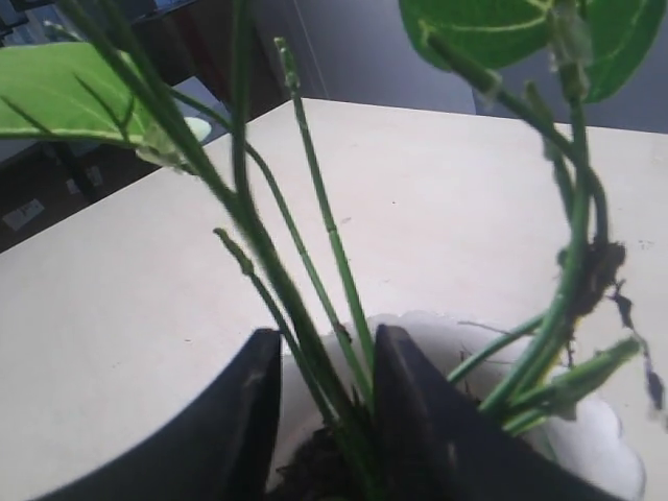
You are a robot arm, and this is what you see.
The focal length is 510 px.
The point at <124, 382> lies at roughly 315 millimeters from the camera.
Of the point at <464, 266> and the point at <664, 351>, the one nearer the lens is the point at <664, 351>.
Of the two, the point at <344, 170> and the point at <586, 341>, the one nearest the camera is the point at <586, 341>.
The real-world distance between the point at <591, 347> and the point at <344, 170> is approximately 274 millimeters.
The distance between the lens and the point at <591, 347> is 234 millimeters.
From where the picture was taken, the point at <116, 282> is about 427 millimeters away.
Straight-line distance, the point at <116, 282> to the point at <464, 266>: 286 millimeters.
